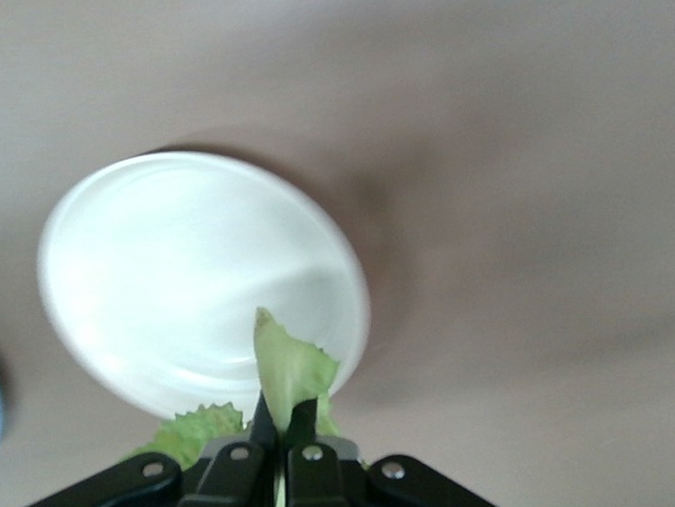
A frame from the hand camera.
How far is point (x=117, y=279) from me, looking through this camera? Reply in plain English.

That's 12.4 in.

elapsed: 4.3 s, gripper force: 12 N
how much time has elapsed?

4.3 s

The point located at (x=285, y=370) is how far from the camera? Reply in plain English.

The depth is 5.4 in.

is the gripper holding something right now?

Yes, it has a piece of leafy green between its fingers.

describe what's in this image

A black gripper holds a pale green lettuce-like leaf near a round white dish on a plain greyish-beige surface.

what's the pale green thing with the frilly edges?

It looks like a piece of lettuce.

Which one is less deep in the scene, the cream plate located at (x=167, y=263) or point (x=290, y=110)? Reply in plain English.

Should be point (x=290, y=110).

